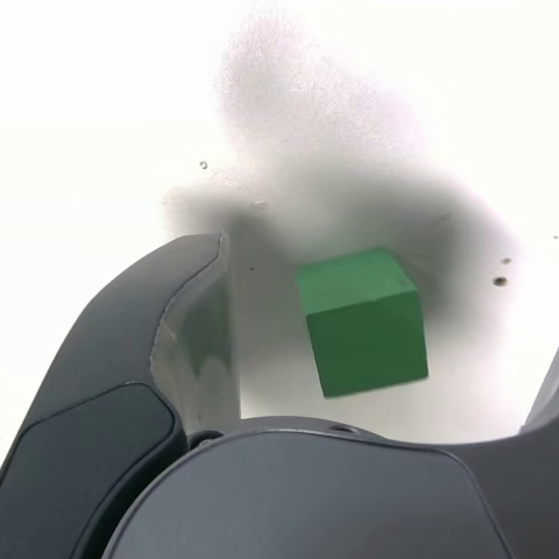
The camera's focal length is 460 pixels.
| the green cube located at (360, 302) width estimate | 3.9 centimeters |
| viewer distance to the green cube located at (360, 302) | 15.7 centimeters |
